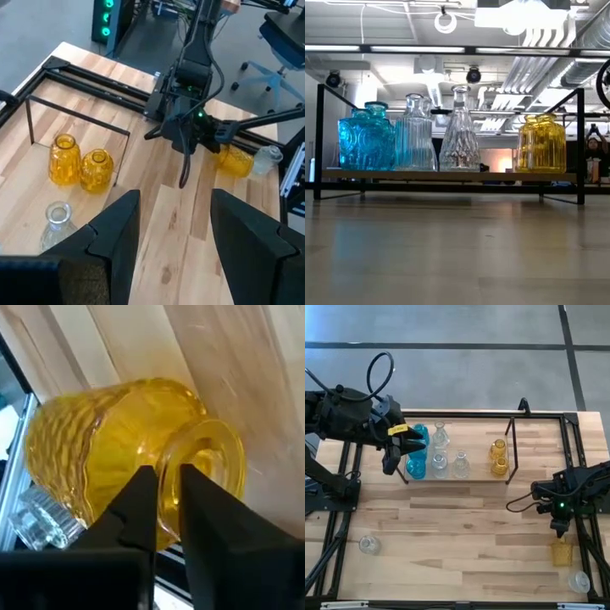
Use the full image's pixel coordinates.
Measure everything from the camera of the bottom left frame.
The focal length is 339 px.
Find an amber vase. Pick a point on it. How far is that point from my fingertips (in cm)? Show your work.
Where the fingertips would meet: at (167, 480), depth ≈ 10.9 cm
Amber vase: at (106, 455), depth ≈ 12.0 cm
Ahead = object depth - fingertip depth = 12.0 - 10.9 = 1.1 cm
Right of the fingertips ≈ -2.0 cm
Down from the fingertips ≈ -0.7 cm
Distance = sqrt(ahead^2 + right^2 + down^2) = sqrt(1.1^2 + (-2.0)^2 + (-0.7)^2) = 2.4 cm
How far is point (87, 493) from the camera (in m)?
0.120
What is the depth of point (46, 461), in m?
0.150
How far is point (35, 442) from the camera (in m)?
0.162
